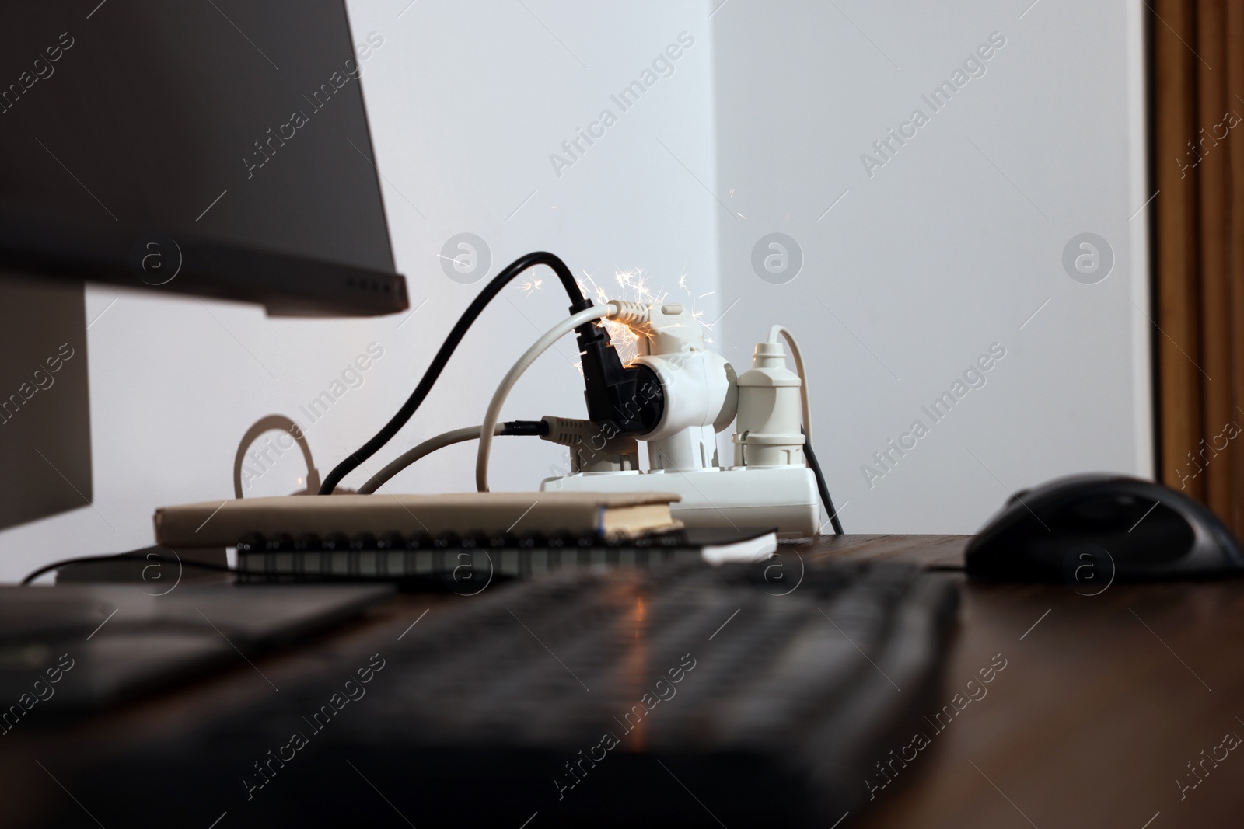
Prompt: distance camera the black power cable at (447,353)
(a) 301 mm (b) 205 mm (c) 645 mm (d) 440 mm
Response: c

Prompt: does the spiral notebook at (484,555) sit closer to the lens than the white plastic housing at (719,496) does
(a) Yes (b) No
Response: a

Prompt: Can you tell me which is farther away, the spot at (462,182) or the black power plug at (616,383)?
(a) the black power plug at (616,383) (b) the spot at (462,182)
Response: b

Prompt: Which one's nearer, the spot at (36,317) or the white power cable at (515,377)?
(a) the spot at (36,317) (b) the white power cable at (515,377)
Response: a

